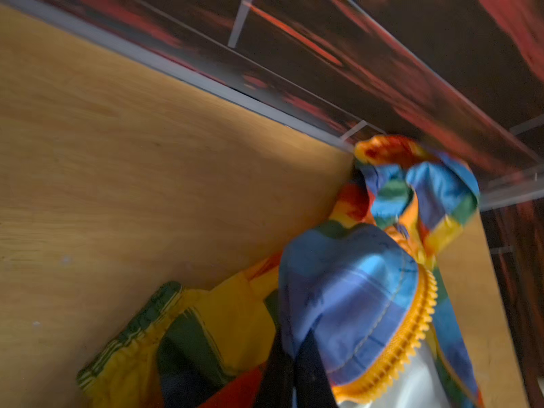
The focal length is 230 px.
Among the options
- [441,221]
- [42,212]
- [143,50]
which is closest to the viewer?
[42,212]

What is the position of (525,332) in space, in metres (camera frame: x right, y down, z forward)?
(0.599, 0.285, 0.482)

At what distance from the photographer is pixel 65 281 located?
189 millimetres

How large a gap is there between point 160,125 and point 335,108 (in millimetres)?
238

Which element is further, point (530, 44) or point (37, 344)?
point (530, 44)

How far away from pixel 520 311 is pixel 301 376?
29.99 inches

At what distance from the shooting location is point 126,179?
22.8 centimetres

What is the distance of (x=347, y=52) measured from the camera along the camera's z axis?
26.1 cm

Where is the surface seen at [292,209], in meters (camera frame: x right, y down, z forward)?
(0.029, 0.007, 0.302)

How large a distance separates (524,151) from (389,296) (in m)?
0.56

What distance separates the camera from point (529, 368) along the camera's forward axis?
46.7 cm

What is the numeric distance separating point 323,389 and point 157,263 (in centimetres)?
19.8

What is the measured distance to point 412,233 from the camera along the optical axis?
34.0 cm

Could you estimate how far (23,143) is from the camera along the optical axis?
0.20 metres

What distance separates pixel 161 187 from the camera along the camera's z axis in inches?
9.40

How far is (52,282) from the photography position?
0.19 metres
